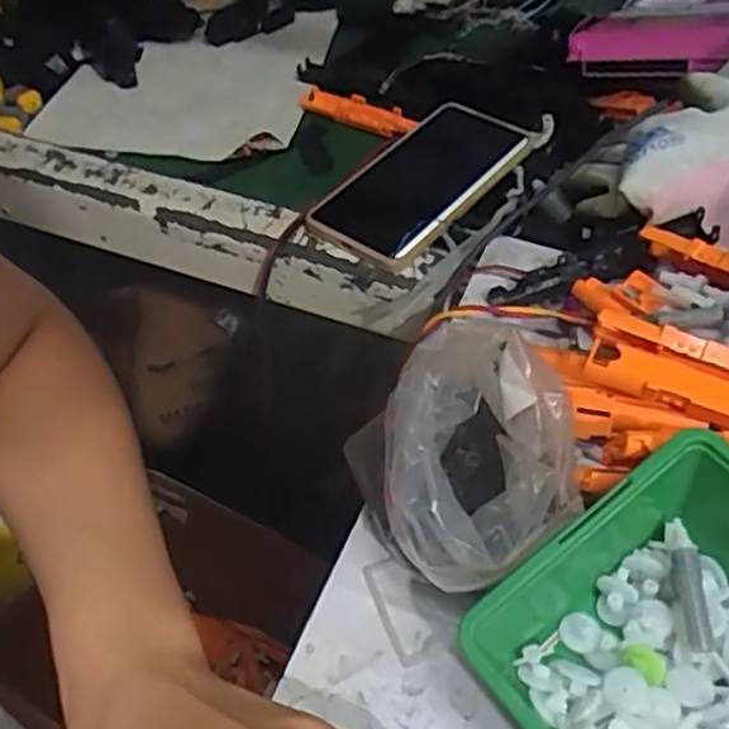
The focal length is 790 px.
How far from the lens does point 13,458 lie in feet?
1.117

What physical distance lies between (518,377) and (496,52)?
44.0 cm

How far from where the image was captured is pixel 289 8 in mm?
728

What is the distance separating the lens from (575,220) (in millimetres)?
501

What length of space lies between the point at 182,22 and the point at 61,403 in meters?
0.472

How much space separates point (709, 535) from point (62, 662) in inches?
10.07

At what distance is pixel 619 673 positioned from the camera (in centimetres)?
29.2

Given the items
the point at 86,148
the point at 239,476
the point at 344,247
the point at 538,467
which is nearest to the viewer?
the point at 538,467

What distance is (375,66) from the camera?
67.8 cm

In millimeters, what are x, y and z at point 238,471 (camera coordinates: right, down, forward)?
(-186, 158, 1174)

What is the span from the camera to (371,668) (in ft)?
1.027

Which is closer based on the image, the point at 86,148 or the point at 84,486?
the point at 84,486

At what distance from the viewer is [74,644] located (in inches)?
11.50

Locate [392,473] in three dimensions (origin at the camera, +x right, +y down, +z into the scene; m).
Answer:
(0.011, 0.043, 0.315)

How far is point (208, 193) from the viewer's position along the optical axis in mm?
533

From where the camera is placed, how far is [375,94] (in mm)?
630

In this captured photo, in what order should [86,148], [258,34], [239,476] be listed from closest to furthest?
[86,148] < [258,34] < [239,476]

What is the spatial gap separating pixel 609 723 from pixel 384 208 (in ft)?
1.421

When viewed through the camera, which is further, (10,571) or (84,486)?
(10,571)

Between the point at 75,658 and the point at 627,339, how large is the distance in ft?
0.851

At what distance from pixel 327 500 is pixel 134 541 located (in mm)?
844

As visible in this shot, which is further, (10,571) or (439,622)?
(10,571)

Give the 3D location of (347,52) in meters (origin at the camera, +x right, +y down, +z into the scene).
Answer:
(-0.015, -0.283, 0.712)
